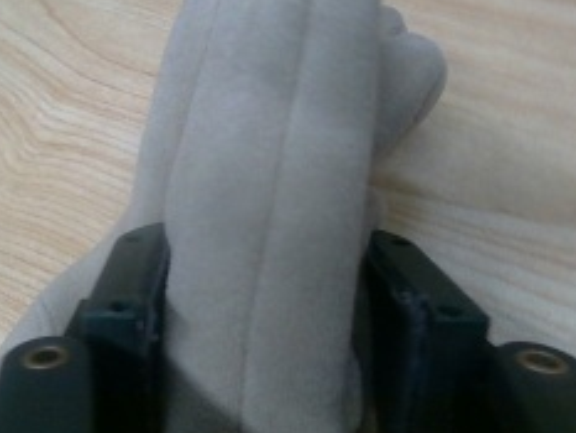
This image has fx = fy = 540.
The camera sees point (208, 253) at a depth of 0.08 metres.
The estimated distance from point (208, 253) to point (35, 228) is 0.08 metres.
distance from point (468, 315) to point (184, 295) is roughly 0.04 metres
Of point (468, 315) and point (35, 228), the shallower in depth is point (468, 315).
The distance between the lens and point (231, 394) is 0.07 metres.
The z-distance from the camera to point (184, 295) is 0.08 metres.
